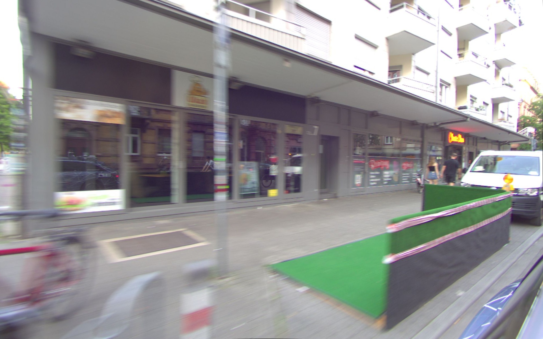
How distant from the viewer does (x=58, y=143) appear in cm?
534

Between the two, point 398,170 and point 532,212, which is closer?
point 532,212

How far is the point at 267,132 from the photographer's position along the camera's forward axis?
438 inches

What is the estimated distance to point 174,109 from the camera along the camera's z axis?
6476mm

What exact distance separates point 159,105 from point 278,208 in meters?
4.05

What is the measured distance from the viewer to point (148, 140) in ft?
35.6

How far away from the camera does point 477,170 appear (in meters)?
8.44

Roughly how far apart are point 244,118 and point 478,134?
67.1 feet

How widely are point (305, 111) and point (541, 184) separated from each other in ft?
21.2

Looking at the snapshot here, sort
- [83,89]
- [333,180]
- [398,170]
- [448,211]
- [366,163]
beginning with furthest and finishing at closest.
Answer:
[398,170] > [366,163] > [333,180] > [448,211] > [83,89]

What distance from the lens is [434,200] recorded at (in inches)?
270

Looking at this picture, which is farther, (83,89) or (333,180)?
(333,180)

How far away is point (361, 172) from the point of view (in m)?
11.3

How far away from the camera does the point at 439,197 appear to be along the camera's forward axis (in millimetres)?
6788

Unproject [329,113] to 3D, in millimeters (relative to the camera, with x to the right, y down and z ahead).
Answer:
(2193, -1791, 9944)

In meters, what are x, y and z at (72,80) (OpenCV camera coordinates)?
(-3.64, -1.53, 5.22)

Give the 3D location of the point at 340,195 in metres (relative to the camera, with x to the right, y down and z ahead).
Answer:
(2.67, 1.03, 10.40)

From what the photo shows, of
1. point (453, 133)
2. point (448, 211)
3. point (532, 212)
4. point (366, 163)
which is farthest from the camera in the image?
point (453, 133)

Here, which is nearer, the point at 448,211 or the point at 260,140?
the point at 448,211

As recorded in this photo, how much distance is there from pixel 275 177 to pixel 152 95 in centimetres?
402

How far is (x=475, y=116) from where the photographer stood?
45.0ft

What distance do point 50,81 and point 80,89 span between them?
1.51ft

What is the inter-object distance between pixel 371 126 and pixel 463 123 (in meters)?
7.76
